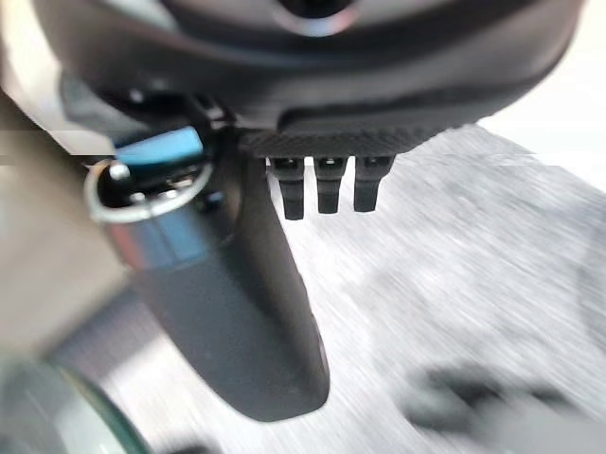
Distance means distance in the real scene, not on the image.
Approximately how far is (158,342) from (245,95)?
59.6cm

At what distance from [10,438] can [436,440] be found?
1.307ft

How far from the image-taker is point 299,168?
0.119m

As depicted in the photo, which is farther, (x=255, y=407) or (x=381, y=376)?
(x=381, y=376)

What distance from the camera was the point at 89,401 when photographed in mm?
179

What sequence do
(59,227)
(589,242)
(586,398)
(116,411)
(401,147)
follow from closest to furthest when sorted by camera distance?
(401,147) → (116,411) → (586,398) → (589,242) → (59,227)

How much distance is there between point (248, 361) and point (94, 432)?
0.535ft

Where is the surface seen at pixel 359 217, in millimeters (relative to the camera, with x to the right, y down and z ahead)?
(102, -34, 495)

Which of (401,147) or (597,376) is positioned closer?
(401,147)

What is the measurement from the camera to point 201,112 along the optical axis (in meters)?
0.054

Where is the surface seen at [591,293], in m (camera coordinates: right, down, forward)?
(0.358, 0.071, 0.348)

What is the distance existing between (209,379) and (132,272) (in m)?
0.039

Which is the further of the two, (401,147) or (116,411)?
(116,411)

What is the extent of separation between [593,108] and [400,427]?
21.61 inches

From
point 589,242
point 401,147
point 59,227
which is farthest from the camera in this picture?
point 59,227

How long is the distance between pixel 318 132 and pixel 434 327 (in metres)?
0.404

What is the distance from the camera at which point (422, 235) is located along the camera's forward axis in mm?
446

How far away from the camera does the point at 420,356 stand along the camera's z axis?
38.2 cm

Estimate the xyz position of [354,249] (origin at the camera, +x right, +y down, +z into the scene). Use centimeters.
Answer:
(9.0, 2.1, 47.4)

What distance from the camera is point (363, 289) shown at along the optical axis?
443 mm

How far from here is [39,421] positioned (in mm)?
181

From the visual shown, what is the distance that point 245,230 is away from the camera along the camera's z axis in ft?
0.219

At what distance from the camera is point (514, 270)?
0.387 meters
